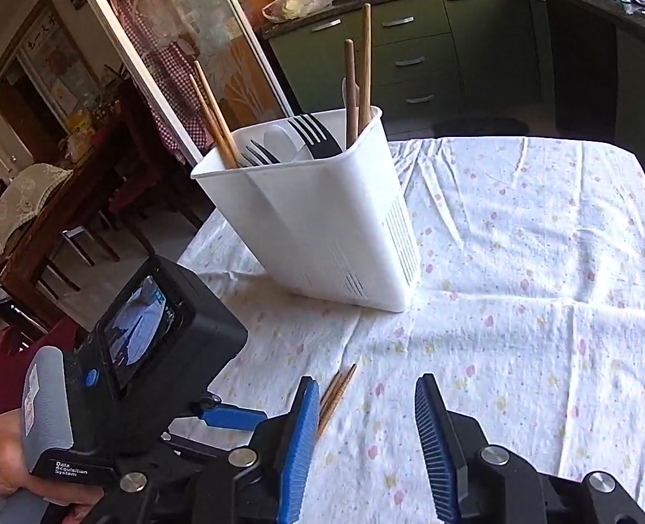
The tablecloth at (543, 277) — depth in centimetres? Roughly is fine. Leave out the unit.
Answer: 26
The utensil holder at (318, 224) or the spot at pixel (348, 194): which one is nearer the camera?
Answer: spot at pixel (348, 194)
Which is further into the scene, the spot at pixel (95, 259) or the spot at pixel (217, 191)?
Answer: spot at pixel (95, 259)
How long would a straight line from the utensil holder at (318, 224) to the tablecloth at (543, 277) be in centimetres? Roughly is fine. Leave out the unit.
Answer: 19
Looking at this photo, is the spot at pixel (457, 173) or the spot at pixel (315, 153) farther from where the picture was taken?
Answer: spot at pixel (457, 173)
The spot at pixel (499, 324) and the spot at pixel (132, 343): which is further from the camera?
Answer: spot at pixel (499, 324)
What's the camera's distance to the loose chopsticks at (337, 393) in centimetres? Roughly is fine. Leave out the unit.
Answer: 27
